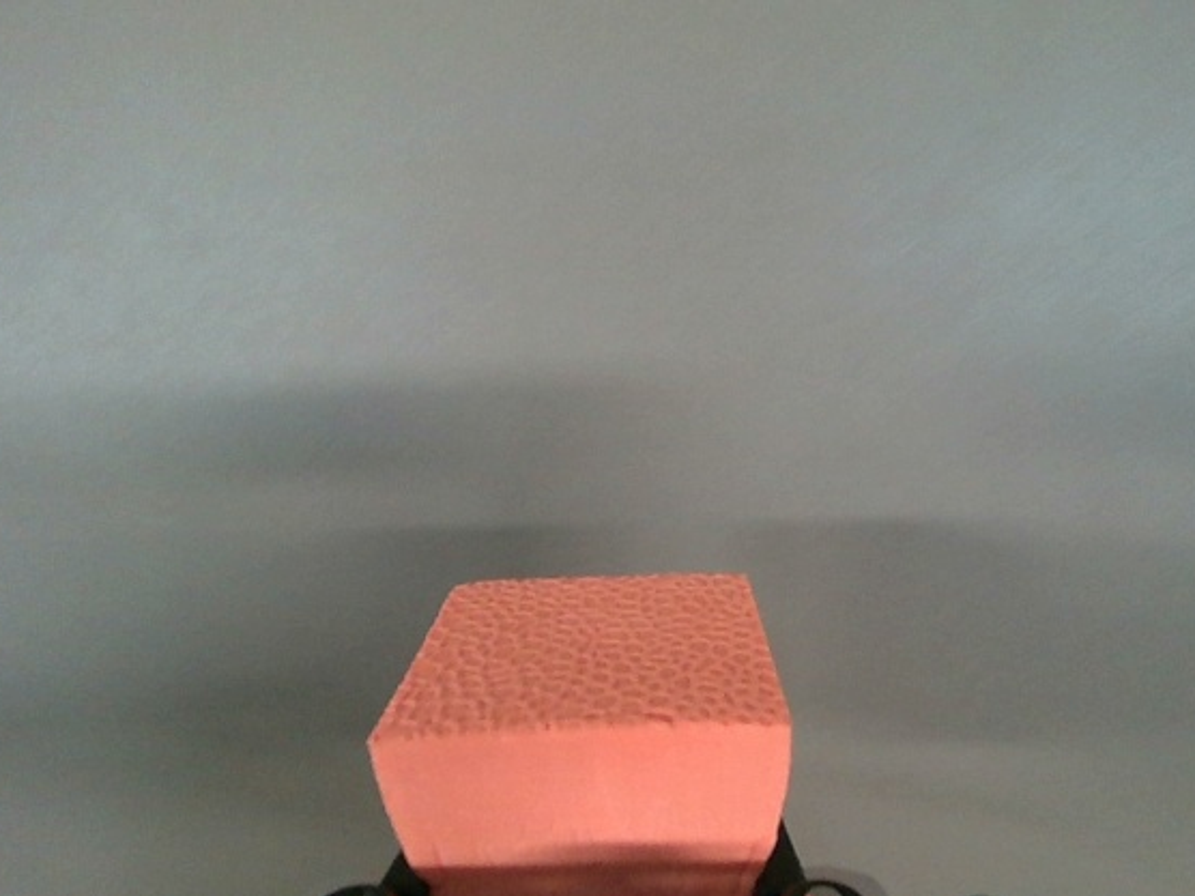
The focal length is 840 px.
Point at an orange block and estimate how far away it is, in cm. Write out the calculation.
Location: (581, 740)
Endpoints: (386, 805), (784, 800)
Size in pixels = √((784 - 386)² + (805 - 800)²) = 398 px
Actual size ≈ 5.9 cm
Distance = focal length × actual size / size in pixels = 840 × 5.9 / 398 = 12.5 cm
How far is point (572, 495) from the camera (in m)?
0.268
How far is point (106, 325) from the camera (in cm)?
27.0
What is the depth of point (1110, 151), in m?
0.232
